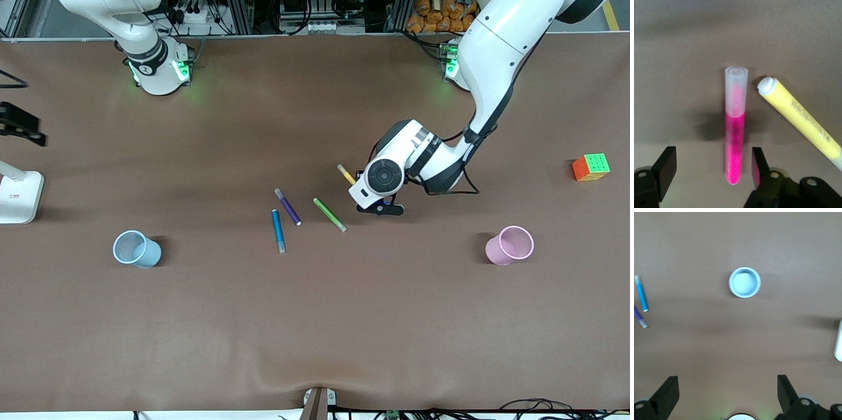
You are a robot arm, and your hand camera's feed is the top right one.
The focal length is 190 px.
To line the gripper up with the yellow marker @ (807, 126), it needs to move 7 centimeters to the right.
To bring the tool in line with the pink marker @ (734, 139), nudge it right.
